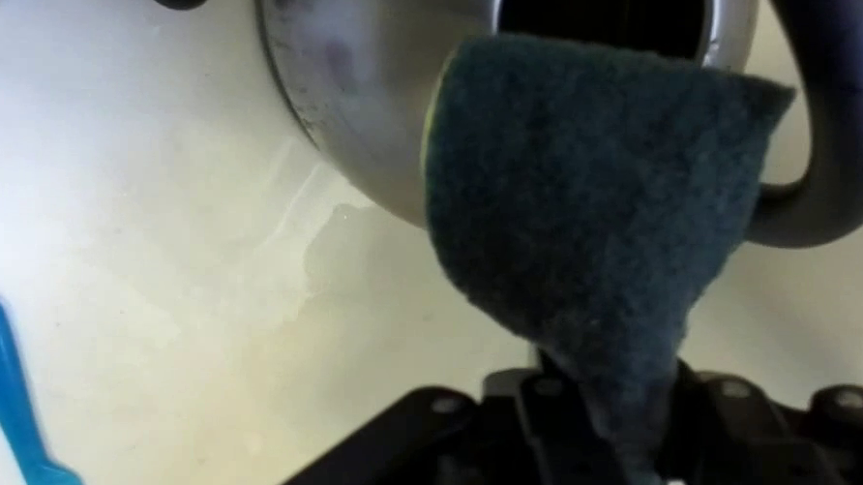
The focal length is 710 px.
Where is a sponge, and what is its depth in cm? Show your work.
Location: (596, 143)
Endpoints: (427, 211), (698, 296)
Apparent size = √((698 - 427)² + (296 - 211)²) = 284 px
True size ≈ 5.5 cm
Distance = focal length · true size / apparent size = 710 · 5.5 / 284 = 13.8 cm
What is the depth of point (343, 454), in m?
0.107
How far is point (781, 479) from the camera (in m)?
0.094
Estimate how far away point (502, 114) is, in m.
0.137
